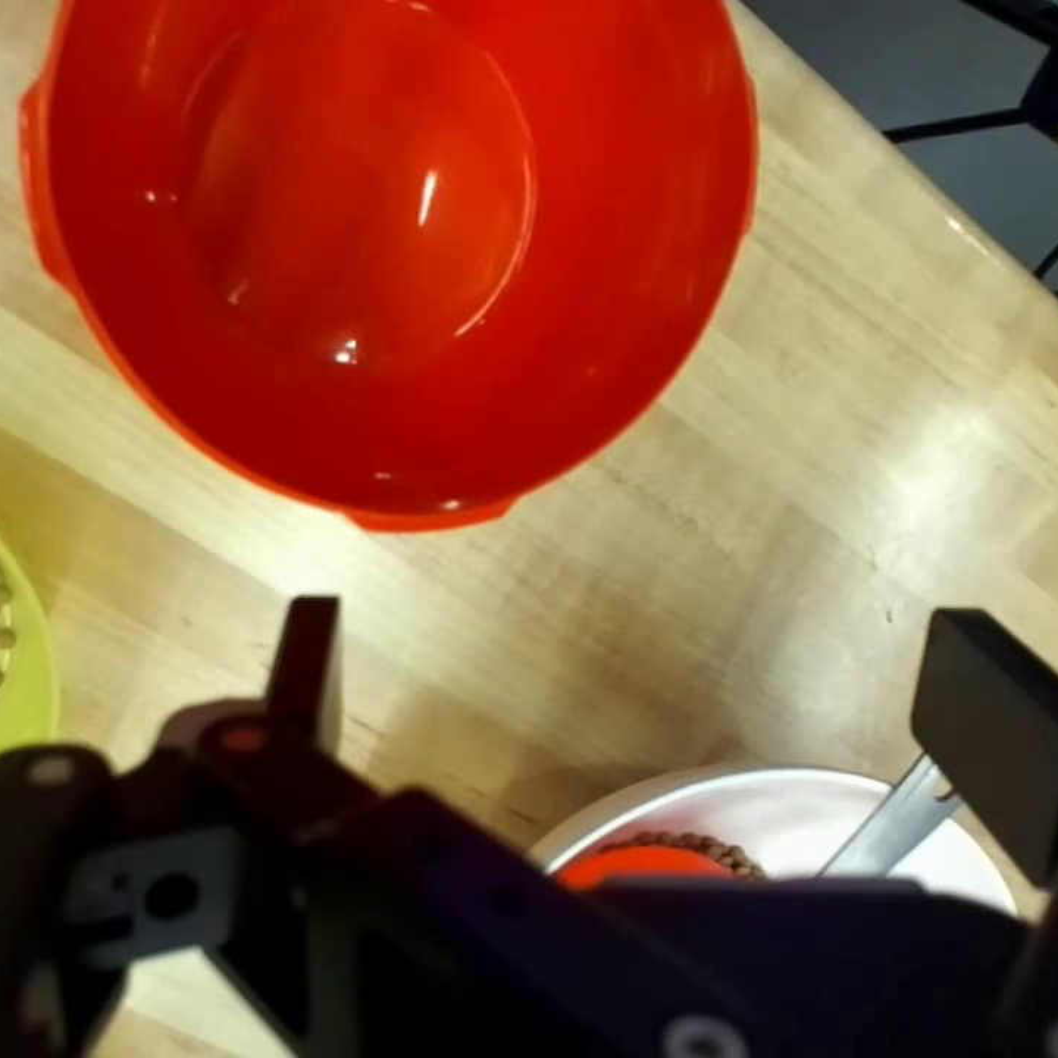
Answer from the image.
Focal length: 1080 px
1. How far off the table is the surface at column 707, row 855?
Its height is 2.2 centimetres.
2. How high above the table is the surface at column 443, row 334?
Its height is 0.0 centimetres.
